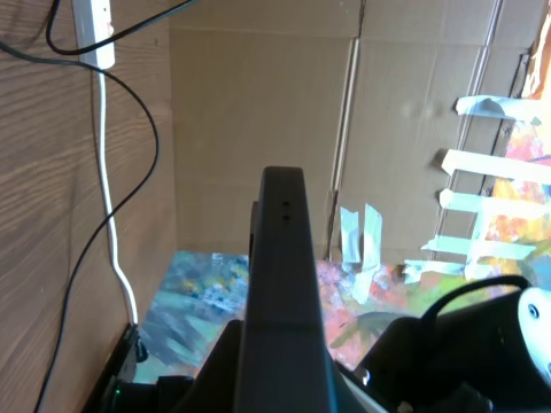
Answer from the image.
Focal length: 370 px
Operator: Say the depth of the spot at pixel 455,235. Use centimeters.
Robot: 109.0
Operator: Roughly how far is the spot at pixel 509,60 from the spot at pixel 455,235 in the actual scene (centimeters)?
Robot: 47.1
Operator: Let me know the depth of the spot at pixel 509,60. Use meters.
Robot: 0.910
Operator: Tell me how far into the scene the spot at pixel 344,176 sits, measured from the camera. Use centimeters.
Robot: 101.6
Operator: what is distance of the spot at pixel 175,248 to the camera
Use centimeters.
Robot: 103.1
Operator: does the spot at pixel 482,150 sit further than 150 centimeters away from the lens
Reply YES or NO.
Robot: NO
